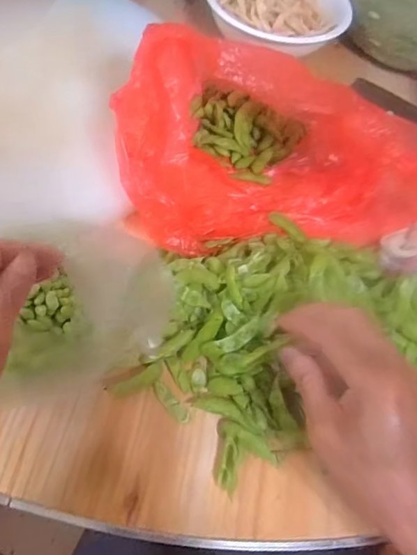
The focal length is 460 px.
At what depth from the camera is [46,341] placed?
378 millimetres

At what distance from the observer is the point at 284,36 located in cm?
58.3

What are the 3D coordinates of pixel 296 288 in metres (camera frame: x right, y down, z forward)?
(0.078, 0.008, 0.430)

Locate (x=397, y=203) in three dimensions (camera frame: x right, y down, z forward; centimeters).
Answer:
(19.5, -7.9, 50.0)

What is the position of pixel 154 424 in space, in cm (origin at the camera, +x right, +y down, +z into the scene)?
(-4.5, 11.8, 38.4)

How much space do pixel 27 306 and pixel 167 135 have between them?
0.187m

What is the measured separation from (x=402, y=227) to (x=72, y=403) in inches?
14.41

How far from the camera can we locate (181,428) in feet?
1.275

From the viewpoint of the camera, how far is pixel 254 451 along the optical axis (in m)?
0.388

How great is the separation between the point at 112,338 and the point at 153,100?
0.206 m

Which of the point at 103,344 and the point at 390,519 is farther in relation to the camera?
the point at 103,344

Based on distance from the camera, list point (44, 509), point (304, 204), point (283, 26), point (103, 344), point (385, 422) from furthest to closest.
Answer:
point (283, 26)
point (304, 204)
point (103, 344)
point (44, 509)
point (385, 422)

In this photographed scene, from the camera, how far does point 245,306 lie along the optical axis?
0.406 metres

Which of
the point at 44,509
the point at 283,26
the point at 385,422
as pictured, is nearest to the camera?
the point at 385,422

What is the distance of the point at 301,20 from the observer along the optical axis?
0.595 m

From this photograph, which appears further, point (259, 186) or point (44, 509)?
point (259, 186)

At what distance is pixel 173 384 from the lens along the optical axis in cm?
39.9

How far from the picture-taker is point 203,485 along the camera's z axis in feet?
1.231

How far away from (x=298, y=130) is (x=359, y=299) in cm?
21.2

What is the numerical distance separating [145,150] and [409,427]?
275mm

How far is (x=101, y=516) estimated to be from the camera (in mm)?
352

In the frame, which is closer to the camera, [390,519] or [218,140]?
[390,519]

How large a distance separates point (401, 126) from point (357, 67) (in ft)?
0.786
